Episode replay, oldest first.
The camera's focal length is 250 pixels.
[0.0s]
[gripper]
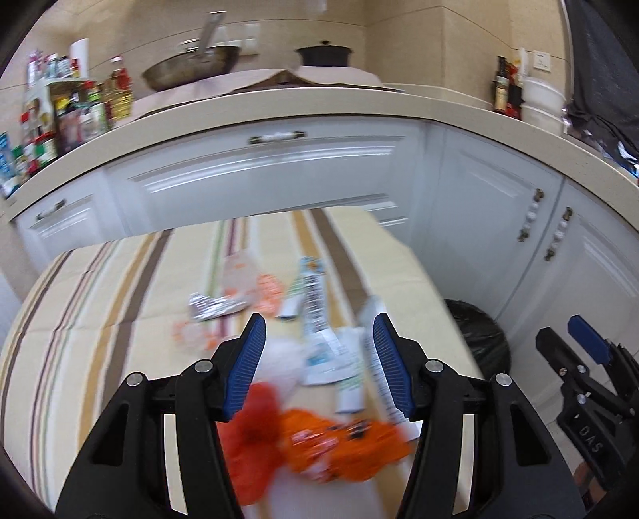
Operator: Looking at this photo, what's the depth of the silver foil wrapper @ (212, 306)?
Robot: Somewhere near 23.8 cm.
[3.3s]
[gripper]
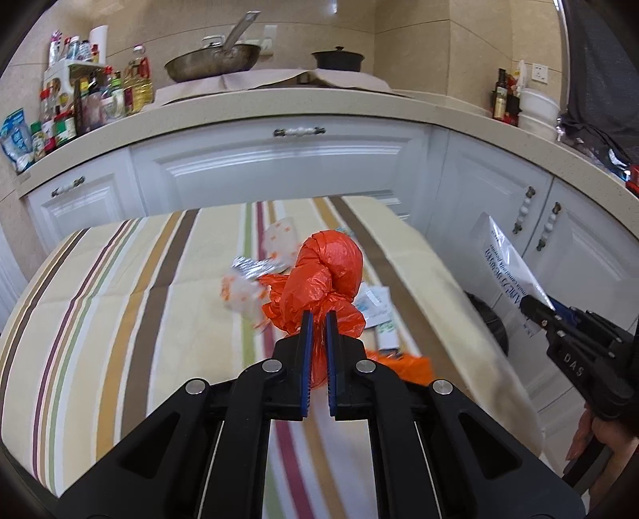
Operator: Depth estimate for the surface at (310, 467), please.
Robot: Approximately 12.7 cm.
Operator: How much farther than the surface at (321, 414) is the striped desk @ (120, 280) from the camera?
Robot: Roughly 10.5 cm farther from the camera.
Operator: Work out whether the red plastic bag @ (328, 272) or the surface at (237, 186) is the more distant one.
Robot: The surface at (237, 186) is farther.
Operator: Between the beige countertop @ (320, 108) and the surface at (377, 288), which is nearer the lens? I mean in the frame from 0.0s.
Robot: Should be the surface at (377, 288).
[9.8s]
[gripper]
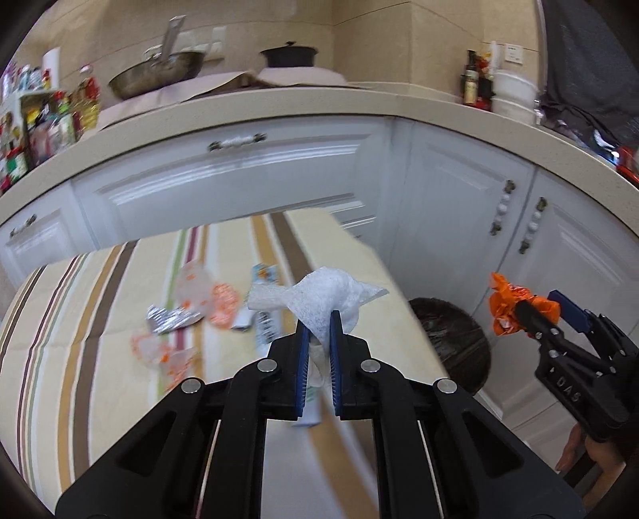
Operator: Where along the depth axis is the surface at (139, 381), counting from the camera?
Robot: Roughly 16.8 cm from the viewpoint.
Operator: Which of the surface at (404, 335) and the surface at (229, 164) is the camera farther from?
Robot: Probably the surface at (229, 164).
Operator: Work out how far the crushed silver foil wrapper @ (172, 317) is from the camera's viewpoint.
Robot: 21.7 cm from the camera.
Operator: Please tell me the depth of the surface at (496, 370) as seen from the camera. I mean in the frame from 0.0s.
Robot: The camera is 41.0 cm from the surface at (496, 370).
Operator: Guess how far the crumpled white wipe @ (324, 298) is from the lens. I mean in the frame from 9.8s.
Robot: About 12.8 cm.
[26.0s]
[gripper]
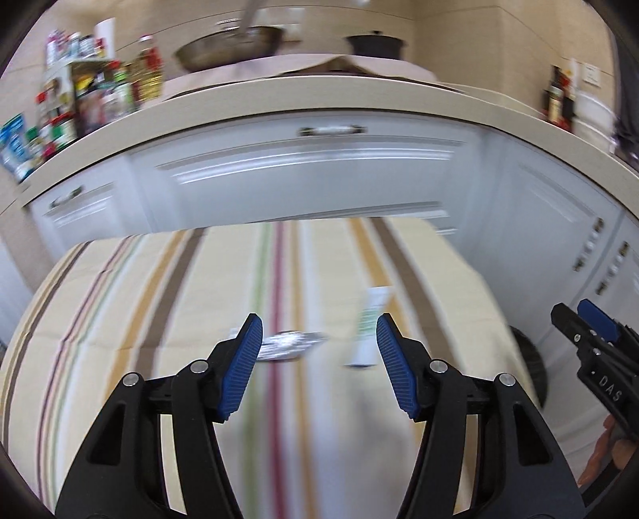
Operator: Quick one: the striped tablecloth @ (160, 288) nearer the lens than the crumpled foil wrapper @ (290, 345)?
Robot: no
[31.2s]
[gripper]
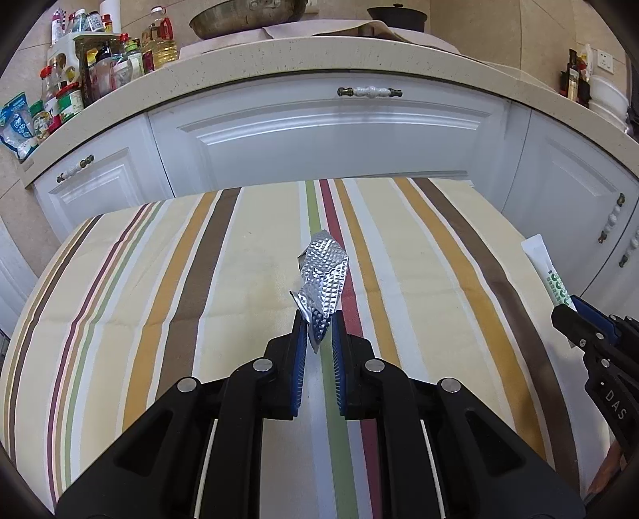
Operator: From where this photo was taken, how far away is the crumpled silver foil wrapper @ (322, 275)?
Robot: The camera is 12.8 cm from the crumpled silver foil wrapper @ (322, 275).
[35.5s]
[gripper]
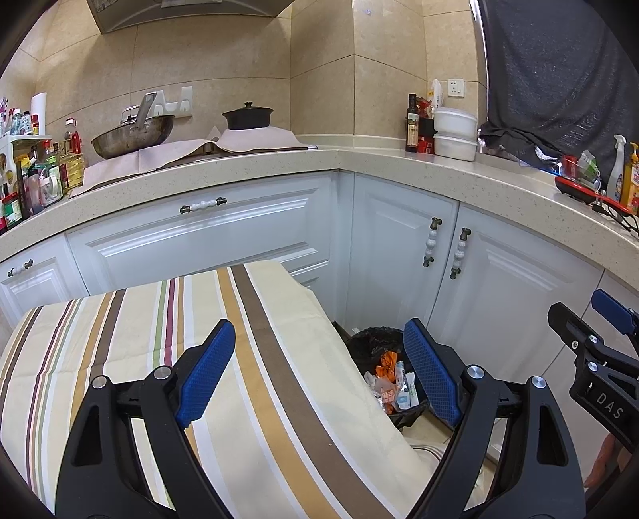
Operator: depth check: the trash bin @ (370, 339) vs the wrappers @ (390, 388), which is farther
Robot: Probably the trash bin.
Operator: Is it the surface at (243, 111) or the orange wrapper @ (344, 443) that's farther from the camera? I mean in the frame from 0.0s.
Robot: The surface at (243, 111) is further.
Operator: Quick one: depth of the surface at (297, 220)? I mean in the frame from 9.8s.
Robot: Roughly 40.1 cm.
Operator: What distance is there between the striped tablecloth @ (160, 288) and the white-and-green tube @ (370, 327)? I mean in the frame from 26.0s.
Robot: The distance is about 25.5 cm.
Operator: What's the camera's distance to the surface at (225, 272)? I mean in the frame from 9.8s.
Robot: 29.8 cm, roughly.
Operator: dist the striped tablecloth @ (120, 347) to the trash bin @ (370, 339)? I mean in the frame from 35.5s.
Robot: Looks like 58.6 cm.
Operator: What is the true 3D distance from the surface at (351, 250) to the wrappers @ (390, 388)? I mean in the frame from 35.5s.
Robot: Around 44.8 cm.
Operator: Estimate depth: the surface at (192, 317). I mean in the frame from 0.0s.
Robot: I'd say 24.3 cm.
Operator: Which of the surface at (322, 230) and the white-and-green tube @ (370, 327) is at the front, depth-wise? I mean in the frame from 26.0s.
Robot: Going with the white-and-green tube @ (370, 327).
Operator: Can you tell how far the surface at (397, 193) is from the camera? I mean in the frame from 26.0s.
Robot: About 52.5 cm from the camera.
